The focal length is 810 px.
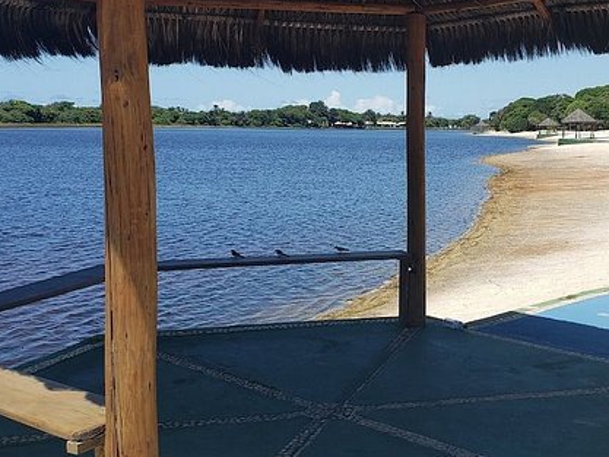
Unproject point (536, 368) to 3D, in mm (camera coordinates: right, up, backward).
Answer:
(1472, -890, -5041)

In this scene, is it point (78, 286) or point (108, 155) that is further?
point (78, 286)

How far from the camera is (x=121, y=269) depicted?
2629 mm

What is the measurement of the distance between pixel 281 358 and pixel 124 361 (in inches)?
107

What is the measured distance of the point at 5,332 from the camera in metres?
9.67

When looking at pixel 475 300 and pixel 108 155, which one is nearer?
pixel 108 155

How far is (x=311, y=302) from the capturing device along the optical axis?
1140 cm

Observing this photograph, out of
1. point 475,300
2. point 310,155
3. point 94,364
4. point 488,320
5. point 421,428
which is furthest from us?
point 310,155

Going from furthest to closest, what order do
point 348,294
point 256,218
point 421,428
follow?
point 256,218, point 348,294, point 421,428

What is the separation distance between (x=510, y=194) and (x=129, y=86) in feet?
85.0

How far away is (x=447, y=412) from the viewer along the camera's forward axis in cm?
432

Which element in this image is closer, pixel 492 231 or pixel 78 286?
pixel 78 286

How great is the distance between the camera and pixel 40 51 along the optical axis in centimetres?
519

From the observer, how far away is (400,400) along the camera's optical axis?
4498 mm

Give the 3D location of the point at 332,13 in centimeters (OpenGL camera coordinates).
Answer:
(20, 154, -572)

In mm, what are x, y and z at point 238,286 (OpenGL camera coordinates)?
(-995, -892, -12578)

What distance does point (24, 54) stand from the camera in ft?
16.9

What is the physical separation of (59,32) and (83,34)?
5.9 inches

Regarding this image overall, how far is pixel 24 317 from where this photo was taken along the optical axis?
10.3m

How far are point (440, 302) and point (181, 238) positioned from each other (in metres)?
11.7

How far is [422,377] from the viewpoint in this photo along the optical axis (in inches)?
193

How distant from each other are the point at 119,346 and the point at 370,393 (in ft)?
7.32

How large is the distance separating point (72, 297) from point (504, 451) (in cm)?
870
